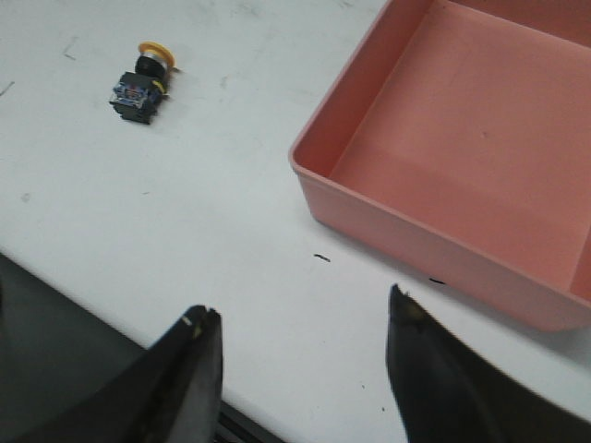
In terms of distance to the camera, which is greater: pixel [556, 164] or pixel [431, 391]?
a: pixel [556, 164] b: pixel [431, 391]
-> a
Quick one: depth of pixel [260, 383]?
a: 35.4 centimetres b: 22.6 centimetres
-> a
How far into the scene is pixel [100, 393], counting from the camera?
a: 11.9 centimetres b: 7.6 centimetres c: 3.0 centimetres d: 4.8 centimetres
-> b
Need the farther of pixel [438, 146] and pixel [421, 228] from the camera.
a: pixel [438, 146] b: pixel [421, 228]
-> a
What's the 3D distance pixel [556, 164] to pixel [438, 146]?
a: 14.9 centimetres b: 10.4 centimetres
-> b
